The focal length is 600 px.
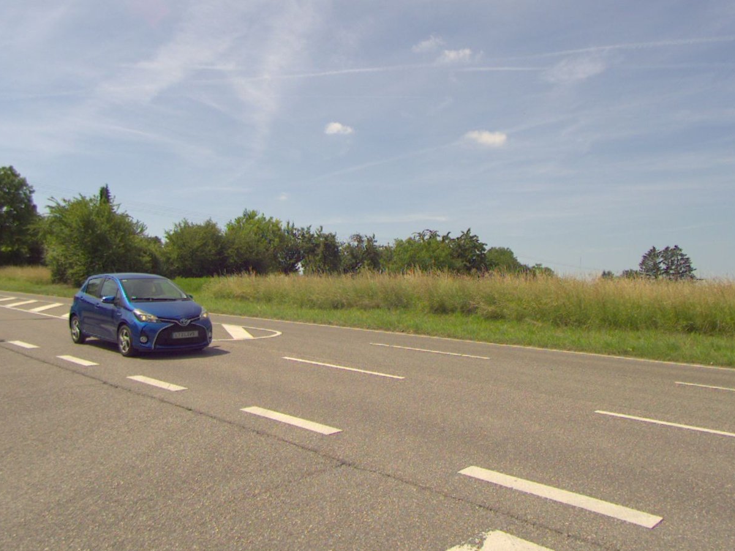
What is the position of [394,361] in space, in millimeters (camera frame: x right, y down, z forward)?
(435, 1398, 10277)

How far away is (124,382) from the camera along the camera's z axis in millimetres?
7973

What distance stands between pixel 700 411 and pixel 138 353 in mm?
8730

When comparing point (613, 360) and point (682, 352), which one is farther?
point (682, 352)

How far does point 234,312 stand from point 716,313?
14.5 metres

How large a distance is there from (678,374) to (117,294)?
32.9 ft

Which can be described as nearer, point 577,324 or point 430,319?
point 577,324

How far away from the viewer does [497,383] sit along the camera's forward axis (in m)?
8.55

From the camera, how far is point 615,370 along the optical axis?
9.96 metres

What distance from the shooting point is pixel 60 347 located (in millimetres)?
11346

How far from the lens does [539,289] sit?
1781 centimetres

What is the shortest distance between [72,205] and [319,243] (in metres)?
23.6

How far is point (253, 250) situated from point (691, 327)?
1487 inches

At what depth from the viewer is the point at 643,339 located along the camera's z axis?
1345cm

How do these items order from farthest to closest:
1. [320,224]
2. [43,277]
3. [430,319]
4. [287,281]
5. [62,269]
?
1. [320,224]
2. [43,277]
3. [62,269]
4. [287,281]
5. [430,319]

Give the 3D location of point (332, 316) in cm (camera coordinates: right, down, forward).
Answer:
(-115, 126, 1922)

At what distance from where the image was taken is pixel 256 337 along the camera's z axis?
13269 mm

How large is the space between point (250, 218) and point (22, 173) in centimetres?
3405

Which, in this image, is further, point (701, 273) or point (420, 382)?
point (701, 273)

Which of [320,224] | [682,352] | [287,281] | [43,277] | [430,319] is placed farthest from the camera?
[320,224]

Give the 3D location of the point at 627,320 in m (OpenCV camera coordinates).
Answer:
(6.25, 1.06, 15.23)

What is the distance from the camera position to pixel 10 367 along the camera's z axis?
8.87m

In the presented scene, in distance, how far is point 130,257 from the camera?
123 feet
